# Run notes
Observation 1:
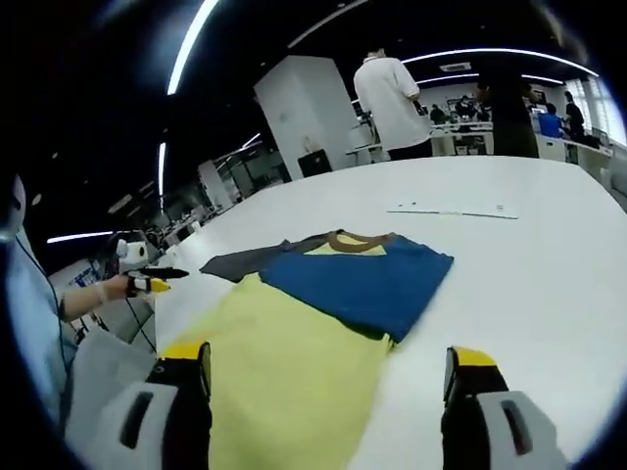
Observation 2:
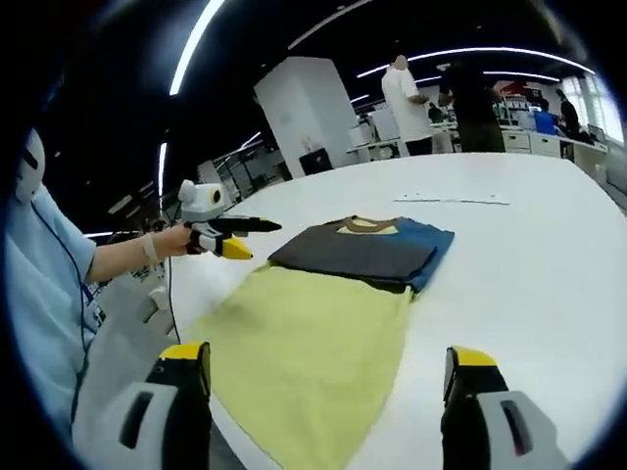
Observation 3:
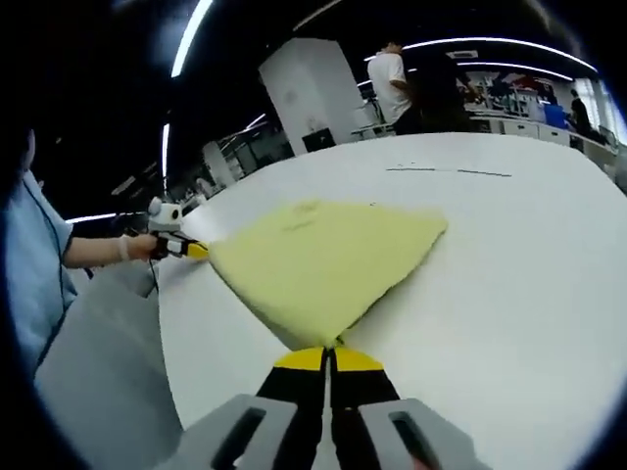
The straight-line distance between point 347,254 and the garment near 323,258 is 28 mm.
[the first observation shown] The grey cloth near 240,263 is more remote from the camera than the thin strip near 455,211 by 144 mm.
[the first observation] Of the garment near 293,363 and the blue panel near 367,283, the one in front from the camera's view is the garment.
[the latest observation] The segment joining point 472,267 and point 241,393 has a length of 224 mm.
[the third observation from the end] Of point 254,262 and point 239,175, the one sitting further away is point 239,175.
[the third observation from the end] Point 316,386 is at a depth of 165 mm.
